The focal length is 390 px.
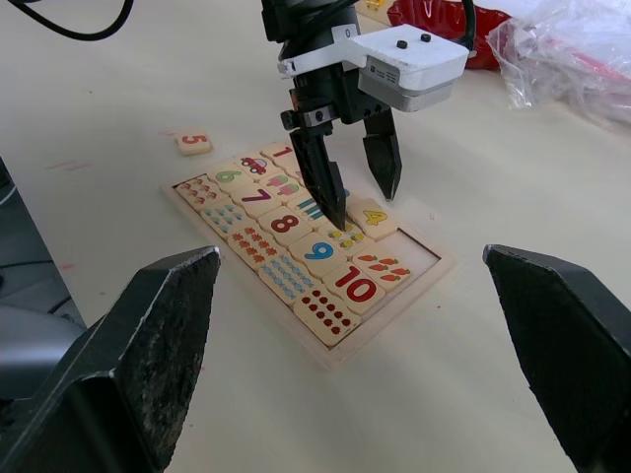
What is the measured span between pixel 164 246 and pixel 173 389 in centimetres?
21.2

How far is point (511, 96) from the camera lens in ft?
1.598

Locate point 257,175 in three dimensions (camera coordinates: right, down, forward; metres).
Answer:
(-0.049, -0.049, 0.325)

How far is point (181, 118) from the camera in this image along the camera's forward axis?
388mm

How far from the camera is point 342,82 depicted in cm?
23.7

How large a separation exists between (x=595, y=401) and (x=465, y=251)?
0.237 m

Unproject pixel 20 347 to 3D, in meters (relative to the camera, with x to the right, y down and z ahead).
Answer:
(-0.287, 0.111, 0.367)

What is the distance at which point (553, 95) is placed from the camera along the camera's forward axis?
0.475 metres

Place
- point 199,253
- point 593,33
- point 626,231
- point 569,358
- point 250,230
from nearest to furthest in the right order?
point 569,358, point 199,253, point 250,230, point 626,231, point 593,33

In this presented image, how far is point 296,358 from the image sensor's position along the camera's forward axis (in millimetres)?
217

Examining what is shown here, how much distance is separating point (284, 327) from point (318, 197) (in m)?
0.099

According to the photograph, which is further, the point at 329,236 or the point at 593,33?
the point at 593,33

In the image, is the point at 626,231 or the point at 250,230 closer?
the point at 250,230

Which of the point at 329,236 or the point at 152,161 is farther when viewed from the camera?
the point at 152,161

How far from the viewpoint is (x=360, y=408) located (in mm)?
200

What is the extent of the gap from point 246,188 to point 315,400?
176 mm

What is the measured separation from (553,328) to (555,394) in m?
0.013

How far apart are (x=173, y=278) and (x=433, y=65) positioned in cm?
16.6

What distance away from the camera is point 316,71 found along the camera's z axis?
23.4 centimetres

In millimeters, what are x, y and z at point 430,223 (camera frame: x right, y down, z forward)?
(92, -8, 309)

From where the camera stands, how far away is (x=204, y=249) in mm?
96

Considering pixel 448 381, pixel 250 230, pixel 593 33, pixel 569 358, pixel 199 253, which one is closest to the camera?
pixel 569 358

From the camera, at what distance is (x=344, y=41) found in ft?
0.695
